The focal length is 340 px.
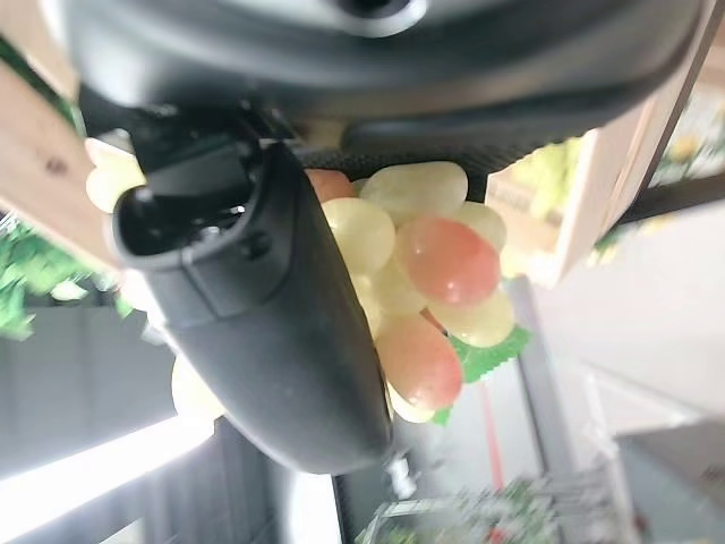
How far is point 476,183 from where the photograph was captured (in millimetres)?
110

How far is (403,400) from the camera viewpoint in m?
0.10

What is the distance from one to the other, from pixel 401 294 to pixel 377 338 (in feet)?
0.05

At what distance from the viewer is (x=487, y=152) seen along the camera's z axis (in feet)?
0.25

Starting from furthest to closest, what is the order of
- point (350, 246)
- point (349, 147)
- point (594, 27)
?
point (350, 246), point (349, 147), point (594, 27)

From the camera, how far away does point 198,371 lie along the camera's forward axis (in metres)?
0.07

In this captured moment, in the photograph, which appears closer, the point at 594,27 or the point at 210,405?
the point at 594,27

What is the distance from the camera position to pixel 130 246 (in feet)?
0.18

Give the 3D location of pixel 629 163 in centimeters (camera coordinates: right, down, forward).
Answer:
(16.9, -7.4, 21.5)

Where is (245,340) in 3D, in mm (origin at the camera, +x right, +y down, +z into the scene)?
(-20, 10, 59)

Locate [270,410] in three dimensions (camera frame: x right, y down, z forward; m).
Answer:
(-0.018, 0.026, 0.069)

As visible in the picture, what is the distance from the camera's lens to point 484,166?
3.45 inches

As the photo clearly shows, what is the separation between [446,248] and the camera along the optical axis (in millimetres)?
90

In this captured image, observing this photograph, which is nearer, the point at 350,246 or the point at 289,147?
the point at 289,147

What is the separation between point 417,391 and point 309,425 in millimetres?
35

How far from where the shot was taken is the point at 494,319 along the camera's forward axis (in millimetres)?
106

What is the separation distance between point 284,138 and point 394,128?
18mm

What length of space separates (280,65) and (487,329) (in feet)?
0.29

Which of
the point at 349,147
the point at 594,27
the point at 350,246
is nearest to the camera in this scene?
the point at 594,27

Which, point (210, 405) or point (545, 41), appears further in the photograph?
point (210, 405)

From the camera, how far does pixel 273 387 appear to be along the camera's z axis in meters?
0.07
